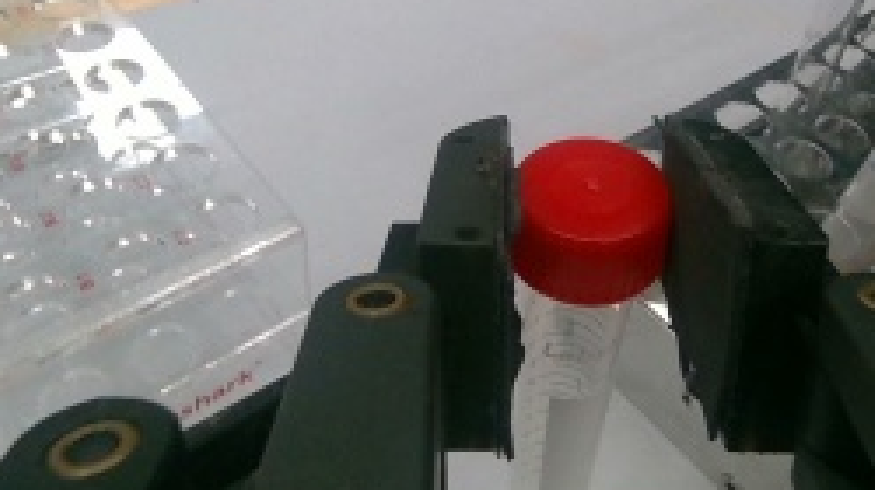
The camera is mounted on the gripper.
1. To centre the red screw cap at x=593, y=187 by extending the frame, which side should I extend, left or right?
right
2. If you cut the photo in half but wanted to keep the red screw cap at x=593, y=187, which half would you throw away, left or right?
left
